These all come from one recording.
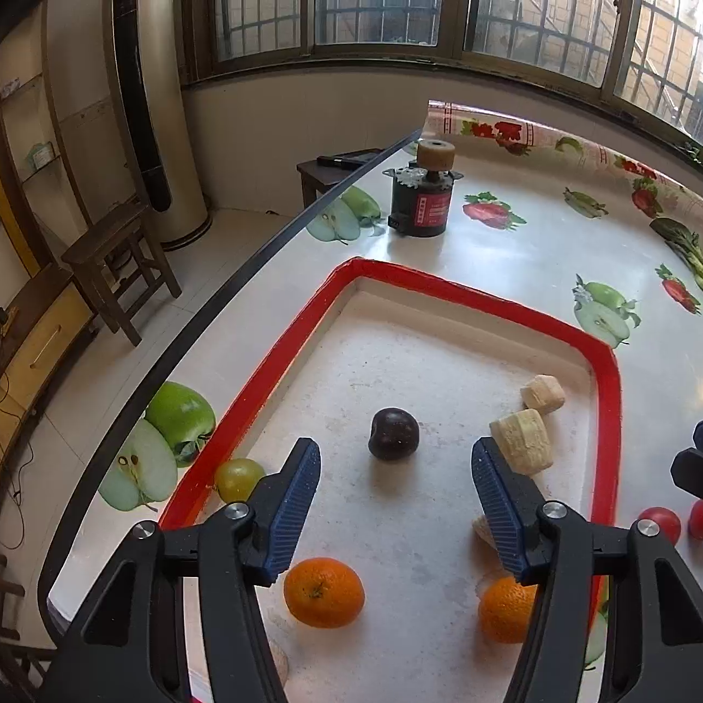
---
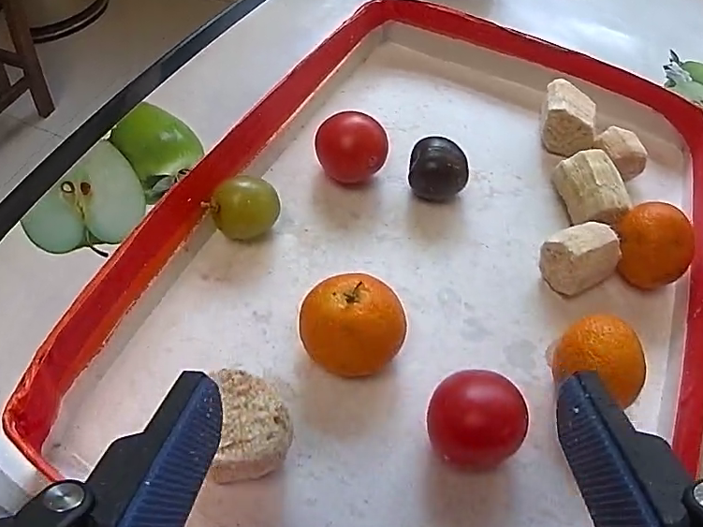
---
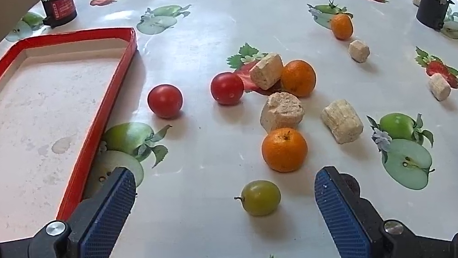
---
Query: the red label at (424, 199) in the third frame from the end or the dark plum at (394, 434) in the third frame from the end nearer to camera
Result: the dark plum
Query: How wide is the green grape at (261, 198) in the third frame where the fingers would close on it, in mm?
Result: about 28 millimetres
